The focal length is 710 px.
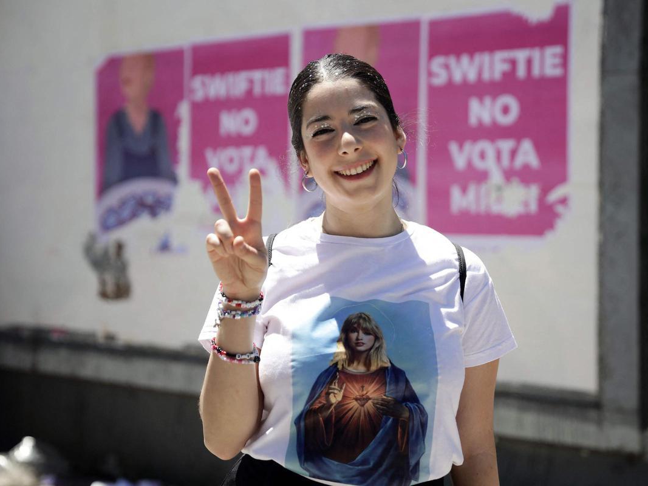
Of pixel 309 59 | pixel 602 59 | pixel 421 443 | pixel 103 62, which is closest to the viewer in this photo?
pixel 421 443

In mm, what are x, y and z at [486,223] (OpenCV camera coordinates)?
(871, -102, 3798)

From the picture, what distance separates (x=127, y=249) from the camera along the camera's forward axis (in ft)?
16.7

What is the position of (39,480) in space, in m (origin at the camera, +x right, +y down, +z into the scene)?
(-1.90, 1.59, 4.78)

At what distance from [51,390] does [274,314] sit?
4.55 meters

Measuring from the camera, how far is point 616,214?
3467 millimetres

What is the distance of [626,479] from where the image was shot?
11.5 feet

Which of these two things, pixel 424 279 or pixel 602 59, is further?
pixel 602 59

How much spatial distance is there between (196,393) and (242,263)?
342 cm

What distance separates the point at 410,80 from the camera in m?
4.05

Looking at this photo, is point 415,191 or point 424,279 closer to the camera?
point 424,279

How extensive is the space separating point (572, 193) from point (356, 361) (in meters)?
2.42

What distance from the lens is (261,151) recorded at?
4563 mm

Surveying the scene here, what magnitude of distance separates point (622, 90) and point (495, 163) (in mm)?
707

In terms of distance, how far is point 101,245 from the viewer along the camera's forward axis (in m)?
5.23

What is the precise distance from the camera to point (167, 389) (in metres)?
4.82

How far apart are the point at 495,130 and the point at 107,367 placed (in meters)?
3.17

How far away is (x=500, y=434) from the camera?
377 centimetres

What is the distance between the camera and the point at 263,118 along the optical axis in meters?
4.55

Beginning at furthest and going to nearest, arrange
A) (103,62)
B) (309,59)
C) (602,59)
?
1. (103,62)
2. (309,59)
3. (602,59)

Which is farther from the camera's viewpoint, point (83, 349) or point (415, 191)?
point (83, 349)

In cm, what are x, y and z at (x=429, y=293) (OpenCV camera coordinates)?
(23, 11, 158)

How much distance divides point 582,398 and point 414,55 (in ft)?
6.75
